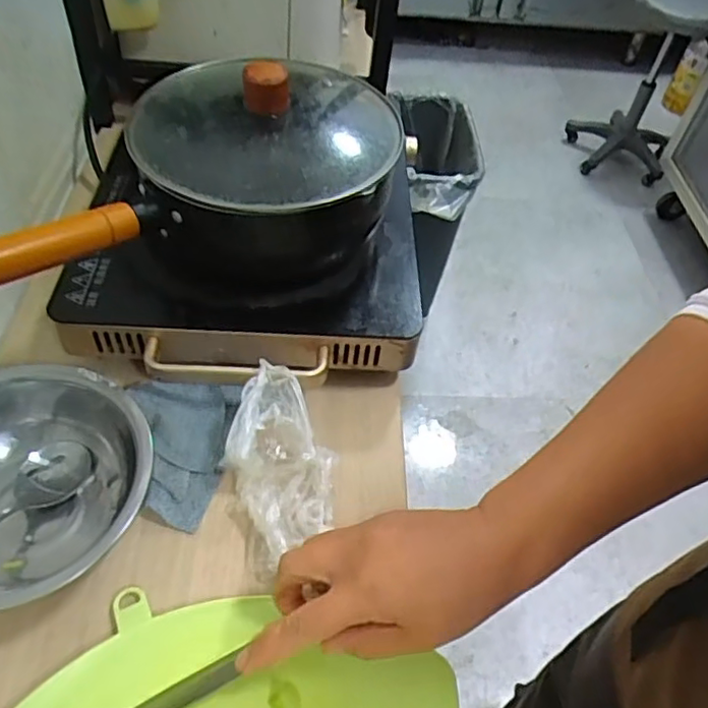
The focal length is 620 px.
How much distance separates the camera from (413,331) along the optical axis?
0.473 m

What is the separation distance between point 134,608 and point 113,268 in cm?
24.9

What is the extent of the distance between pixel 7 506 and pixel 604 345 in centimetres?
151.7

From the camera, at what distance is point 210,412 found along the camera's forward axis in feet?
1.593

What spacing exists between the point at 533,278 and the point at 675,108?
126.8 cm

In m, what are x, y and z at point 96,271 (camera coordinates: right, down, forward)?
(-0.203, -0.065, 0.488)

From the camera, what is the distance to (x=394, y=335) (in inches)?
18.56

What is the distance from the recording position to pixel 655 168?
2.279 meters

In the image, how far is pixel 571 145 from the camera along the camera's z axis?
232.1 centimetres

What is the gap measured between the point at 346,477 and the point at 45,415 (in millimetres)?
218

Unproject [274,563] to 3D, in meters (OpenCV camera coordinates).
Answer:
(-0.052, 0.136, 0.403)

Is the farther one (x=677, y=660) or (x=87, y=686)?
(x=677, y=660)

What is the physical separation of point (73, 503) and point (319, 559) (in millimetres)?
198

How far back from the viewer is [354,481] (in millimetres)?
460

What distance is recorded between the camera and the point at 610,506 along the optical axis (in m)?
0.337

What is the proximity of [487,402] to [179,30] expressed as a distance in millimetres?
1085

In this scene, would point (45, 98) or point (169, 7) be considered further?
point (169, 7)

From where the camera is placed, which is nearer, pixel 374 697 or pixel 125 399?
pixel 374 697

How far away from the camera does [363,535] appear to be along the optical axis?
0.349 metres

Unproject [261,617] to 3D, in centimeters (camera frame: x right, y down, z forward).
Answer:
(-5.7, 16.5, 38.7)

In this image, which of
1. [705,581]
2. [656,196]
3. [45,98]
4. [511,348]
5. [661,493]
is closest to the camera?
[661,493]

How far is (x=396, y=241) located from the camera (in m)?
0.547

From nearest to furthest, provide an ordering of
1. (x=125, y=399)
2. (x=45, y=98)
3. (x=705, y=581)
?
1. (x=125, y=399)
2. (x=705, y=581)
3. (x=45, y=98)
